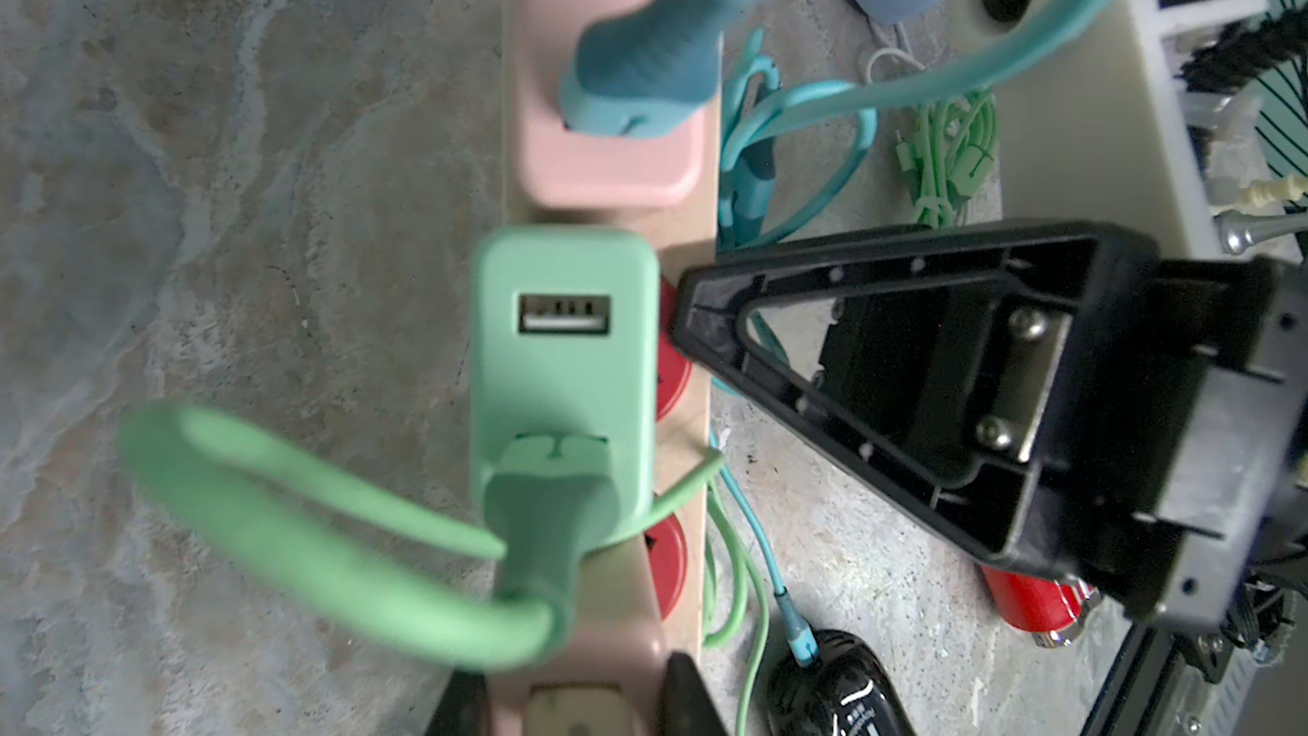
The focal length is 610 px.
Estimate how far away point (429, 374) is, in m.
0.21
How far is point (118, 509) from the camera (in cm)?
17.1
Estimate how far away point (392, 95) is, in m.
0.21
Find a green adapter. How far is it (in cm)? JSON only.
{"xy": [563, 316], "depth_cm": 8.9}
